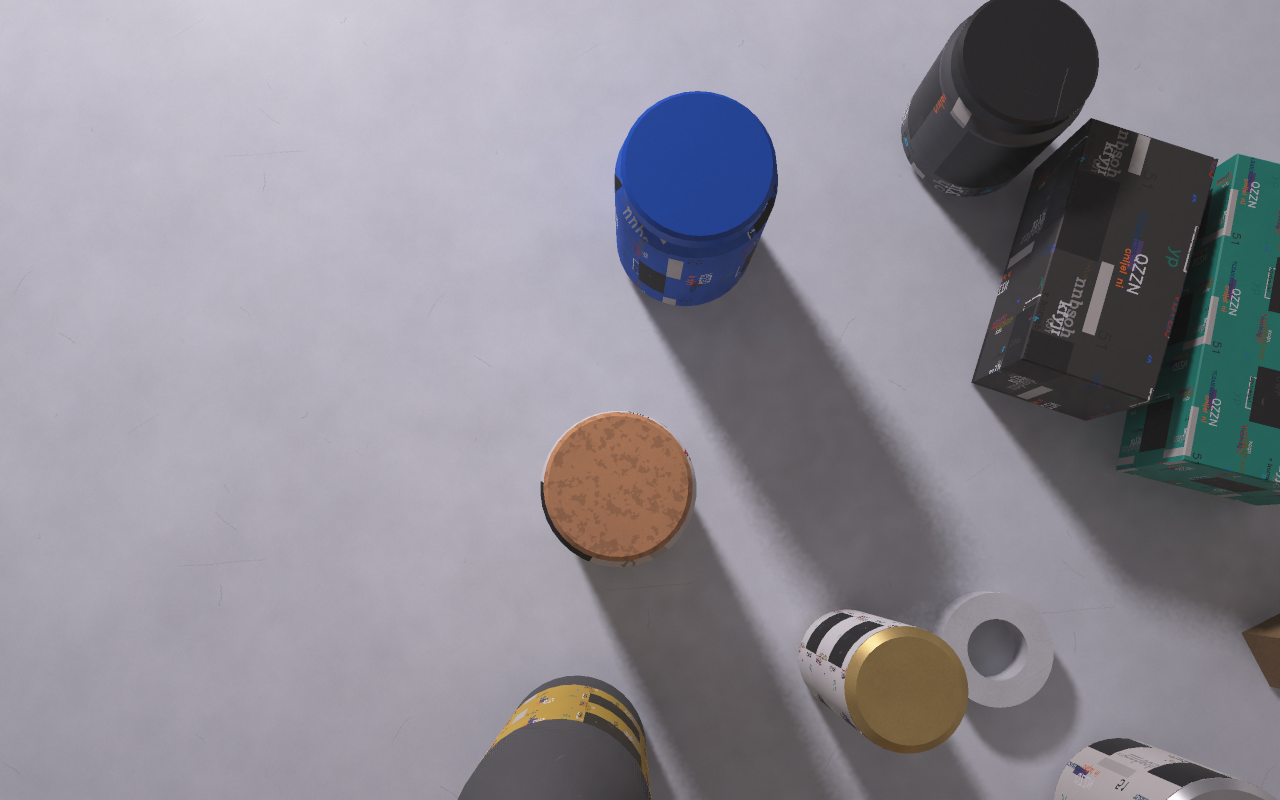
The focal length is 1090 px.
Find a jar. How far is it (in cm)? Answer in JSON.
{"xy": [999, 94], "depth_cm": 52.5}
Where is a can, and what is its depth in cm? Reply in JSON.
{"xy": [885, 679], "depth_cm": 46.0}
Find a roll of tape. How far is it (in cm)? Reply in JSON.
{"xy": [1026, 640], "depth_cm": 57.6}
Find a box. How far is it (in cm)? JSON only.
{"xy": [1096, 273], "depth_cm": 54.2}
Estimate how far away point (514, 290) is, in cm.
61.8
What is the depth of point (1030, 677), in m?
0.574
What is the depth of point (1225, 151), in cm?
63.4
